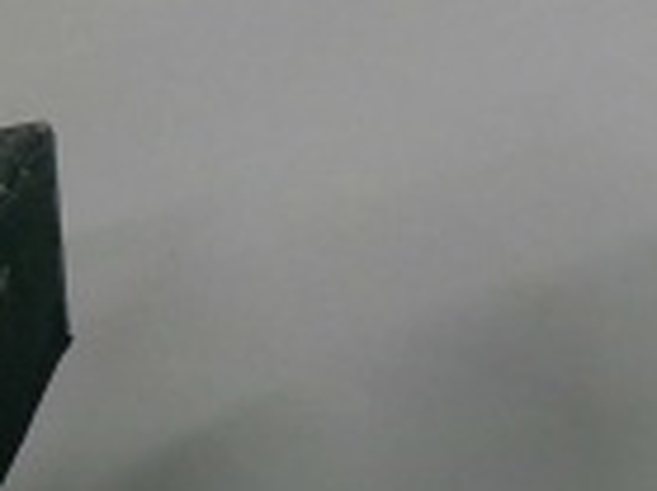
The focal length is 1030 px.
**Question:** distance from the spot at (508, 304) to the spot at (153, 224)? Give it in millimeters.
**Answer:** 56 mm.

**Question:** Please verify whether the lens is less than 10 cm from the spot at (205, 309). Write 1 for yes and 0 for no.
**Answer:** 0

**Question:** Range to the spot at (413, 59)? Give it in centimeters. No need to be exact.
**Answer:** 18 cm.

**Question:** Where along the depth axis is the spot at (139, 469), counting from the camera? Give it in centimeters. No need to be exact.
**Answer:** 14 cm.

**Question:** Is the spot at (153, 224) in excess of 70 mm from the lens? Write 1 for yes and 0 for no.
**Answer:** 1

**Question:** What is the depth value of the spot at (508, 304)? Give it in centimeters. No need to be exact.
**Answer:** 16 cm.

